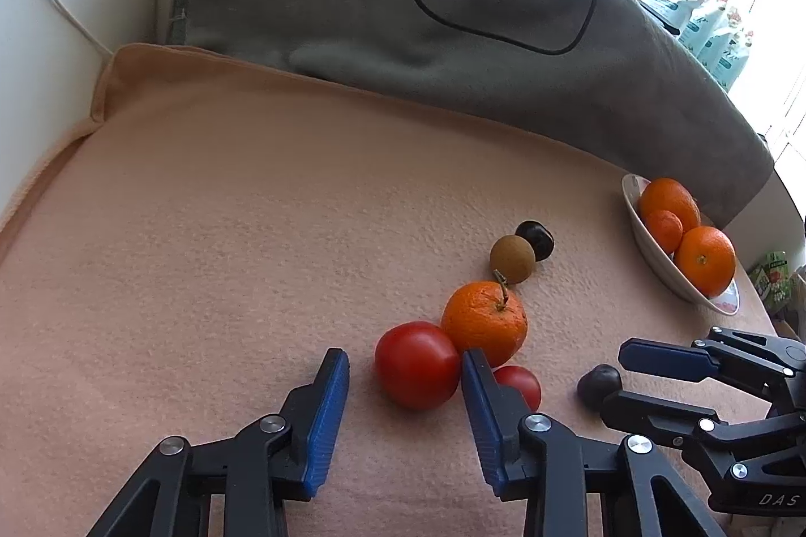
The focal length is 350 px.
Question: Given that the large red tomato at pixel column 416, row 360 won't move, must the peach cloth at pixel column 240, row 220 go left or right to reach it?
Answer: right

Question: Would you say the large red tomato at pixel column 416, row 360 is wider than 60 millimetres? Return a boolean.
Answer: false

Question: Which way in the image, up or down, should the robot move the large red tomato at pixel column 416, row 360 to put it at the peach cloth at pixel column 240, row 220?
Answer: up

